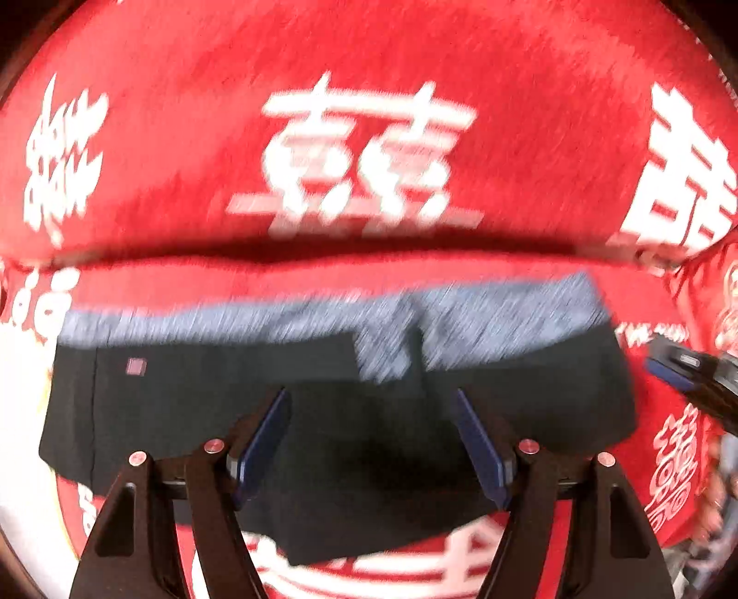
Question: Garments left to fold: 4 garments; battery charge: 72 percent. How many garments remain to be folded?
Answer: There are 4 garments left to fold.

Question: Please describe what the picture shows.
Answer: A black garment with a grey band lies on red fabric decorated with white characters, with a dark gripper in the foreground and part of another device at the right.

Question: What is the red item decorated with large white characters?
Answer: A patterned piece of fabric

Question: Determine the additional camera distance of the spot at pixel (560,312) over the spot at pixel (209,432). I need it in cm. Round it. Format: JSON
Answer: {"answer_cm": 5}

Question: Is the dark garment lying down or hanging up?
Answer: The dark garment is lying down.

